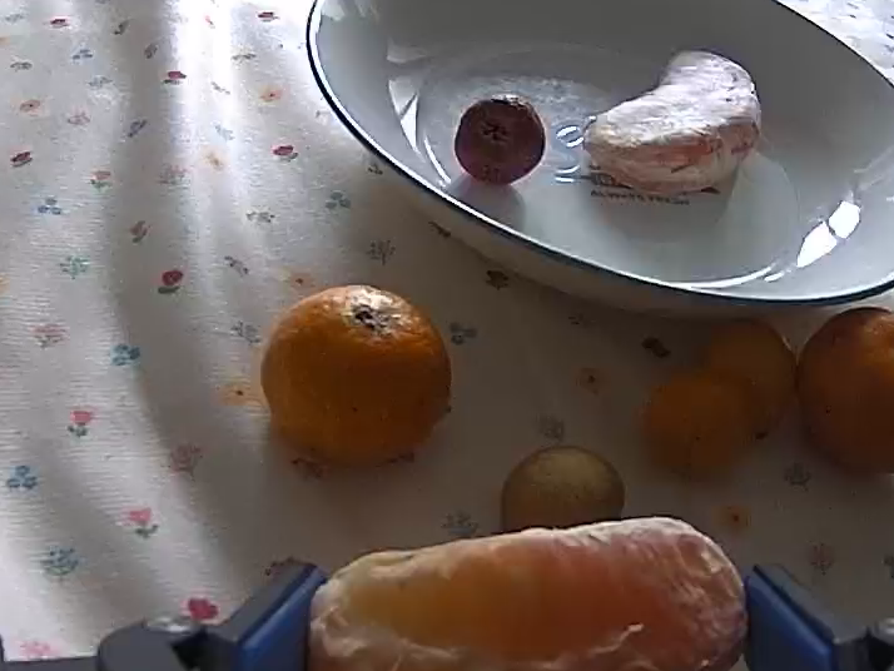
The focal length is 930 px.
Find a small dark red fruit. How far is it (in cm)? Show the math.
Location: (498, 143)
Edges: (455, 139), (545, 139)
Apparent size = 545 - 455 = 90 px
Real size ~ 2.6 cm
Distance = focal length * real size / apparent size = 930 * 2.6 / 90 = 26.9 cm
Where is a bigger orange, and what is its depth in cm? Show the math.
Location: (352, 374)
Edges: (261, 376), (450, 376)
Apparent size = 450 - 261 = 189 px
Real size ~ 4.0 cm
Distance = focal length * real size / apparent size = 930 * 4.0 / 189 = 19.7 cm
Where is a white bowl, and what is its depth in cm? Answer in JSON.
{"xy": [839, 204], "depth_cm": 29.8}
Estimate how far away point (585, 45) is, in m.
0.34
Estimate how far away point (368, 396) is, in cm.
18.6
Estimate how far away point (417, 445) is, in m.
0.20
